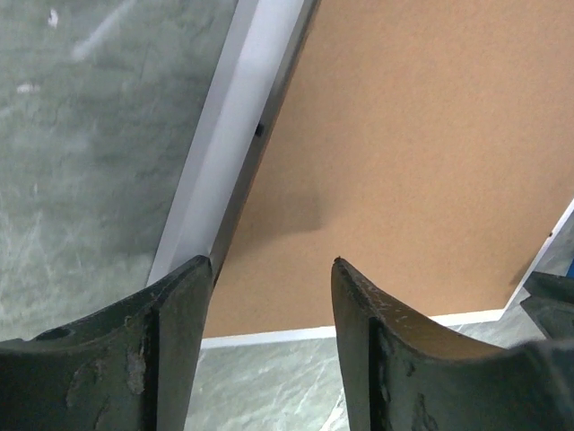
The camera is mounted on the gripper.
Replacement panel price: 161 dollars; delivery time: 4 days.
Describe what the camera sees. Two dark gripper fingers reach in from the bottom of the view. Beyond them is a flat brown panel with pale edging, including a raised light-coloured strip along its left side. It rests on a mottled grey-green surface with white flecks.
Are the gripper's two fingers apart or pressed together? They're apart.
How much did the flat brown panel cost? Can't tell from the photo.
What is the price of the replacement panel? The replacement panel costs 161 dollars.
I'd like the distance from the camera to the board @ <442, 135>. Give it in centimetres. No need to be exact. Number only. 20
